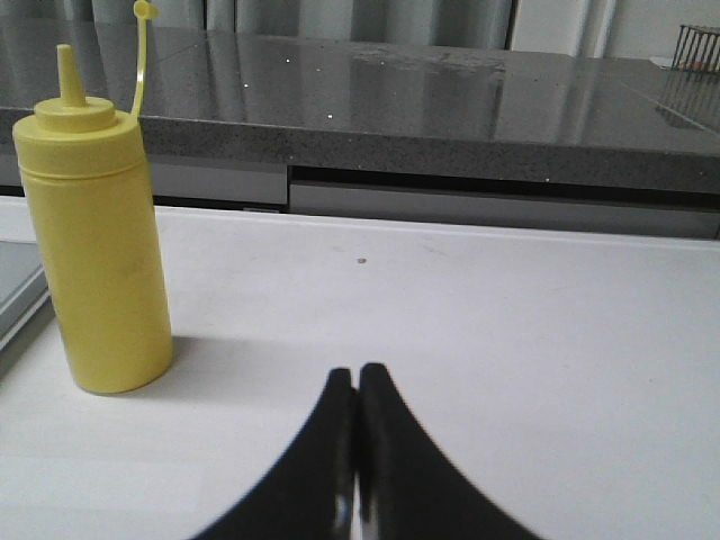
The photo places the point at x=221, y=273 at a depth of 0.479 m.
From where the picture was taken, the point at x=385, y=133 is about 0.546 m away.
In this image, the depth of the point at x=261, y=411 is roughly 0.340 m.
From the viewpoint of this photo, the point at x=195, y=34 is 1.036 m away.
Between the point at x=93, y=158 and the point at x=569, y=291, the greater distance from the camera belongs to the point at x=569, y=291.
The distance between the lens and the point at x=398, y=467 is 0.076 m.
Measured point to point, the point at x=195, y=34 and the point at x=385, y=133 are 0.659 m apart.
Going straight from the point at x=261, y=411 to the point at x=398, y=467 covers 0.279 m.
